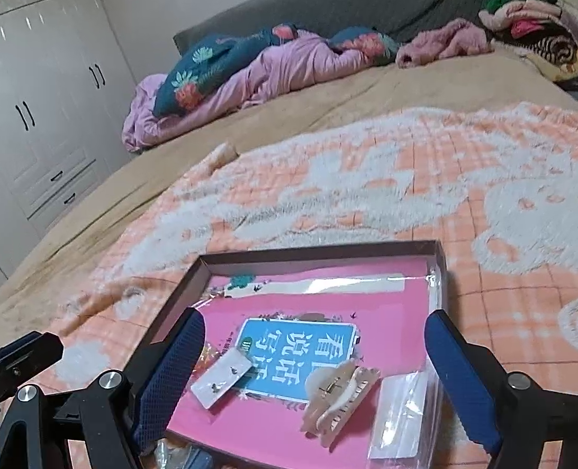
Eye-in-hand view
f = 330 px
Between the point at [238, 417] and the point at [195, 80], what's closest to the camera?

When the point at [238, 417] and the point at [195, 80] are compared by distance to the camera, the closer is the point at [238, 417].

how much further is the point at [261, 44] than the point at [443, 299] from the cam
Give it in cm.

Taking the point at [443, 299] as the reference, the point at [261, 44] is farther away by 122 centimeters.

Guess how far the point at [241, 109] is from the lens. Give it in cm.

The range from the camera to the point at [241, 109] is 149 centimeters.

